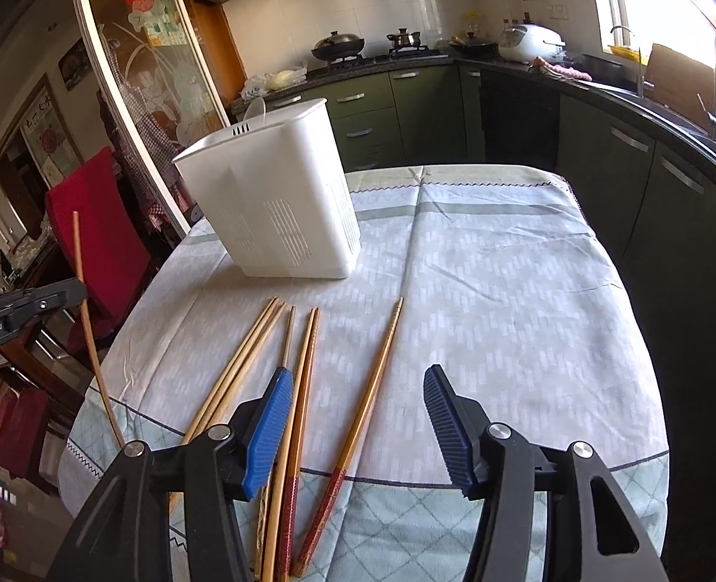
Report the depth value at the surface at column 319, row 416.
About 199 mm.
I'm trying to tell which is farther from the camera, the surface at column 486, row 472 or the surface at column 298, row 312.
The surface at column 298, row 312.
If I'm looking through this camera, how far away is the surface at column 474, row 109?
About 1305 mm.
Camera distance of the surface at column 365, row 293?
About 270 mm.
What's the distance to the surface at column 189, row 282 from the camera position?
About 359 mm.
